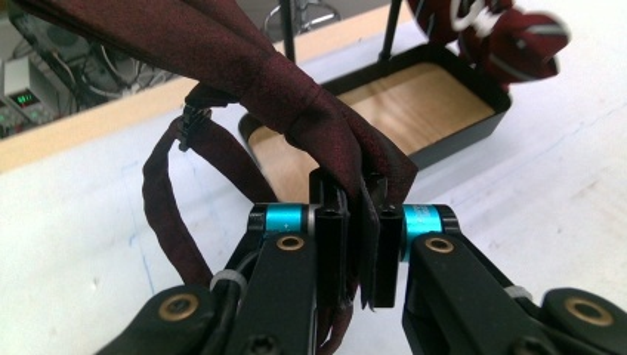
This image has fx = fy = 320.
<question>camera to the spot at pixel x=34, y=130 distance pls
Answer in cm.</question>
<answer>The depth is 32.1 cm.</answer>
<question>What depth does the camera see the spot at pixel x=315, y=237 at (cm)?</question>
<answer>The spot at pixel x=315, y=237 sits about 8.2 cm away.</answer>
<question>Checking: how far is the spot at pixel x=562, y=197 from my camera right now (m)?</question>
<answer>That's 0.231 m.</answer>
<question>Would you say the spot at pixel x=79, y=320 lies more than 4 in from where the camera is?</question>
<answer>Yes.</answer>
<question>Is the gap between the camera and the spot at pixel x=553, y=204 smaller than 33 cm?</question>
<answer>Yes.</answer>
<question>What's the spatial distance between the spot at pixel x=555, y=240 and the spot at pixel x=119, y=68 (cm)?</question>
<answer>That's roughly 154.6 cm.</answer>
